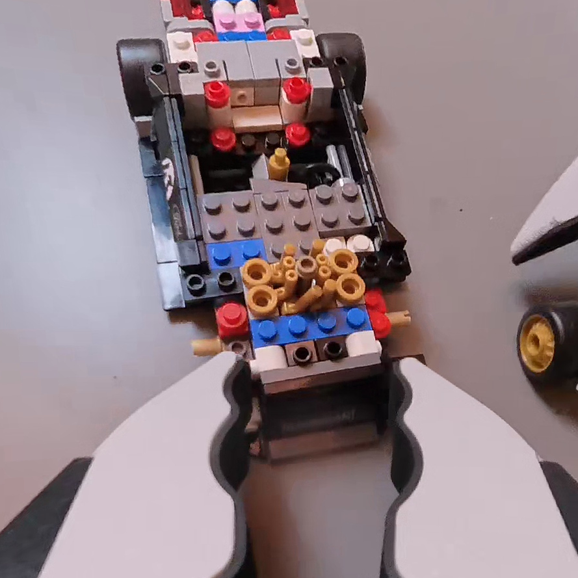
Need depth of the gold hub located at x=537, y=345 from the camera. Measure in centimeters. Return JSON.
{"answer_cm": 15.8}

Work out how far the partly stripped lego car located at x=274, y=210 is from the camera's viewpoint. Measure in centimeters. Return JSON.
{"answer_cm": 16.0}

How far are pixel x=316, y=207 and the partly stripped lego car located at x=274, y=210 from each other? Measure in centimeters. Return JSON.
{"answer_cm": 1.3}

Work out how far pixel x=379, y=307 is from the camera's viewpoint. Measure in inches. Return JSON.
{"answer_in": 6.0}

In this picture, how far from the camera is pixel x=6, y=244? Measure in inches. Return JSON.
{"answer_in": 6.8}

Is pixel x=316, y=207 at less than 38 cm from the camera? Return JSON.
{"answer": true}

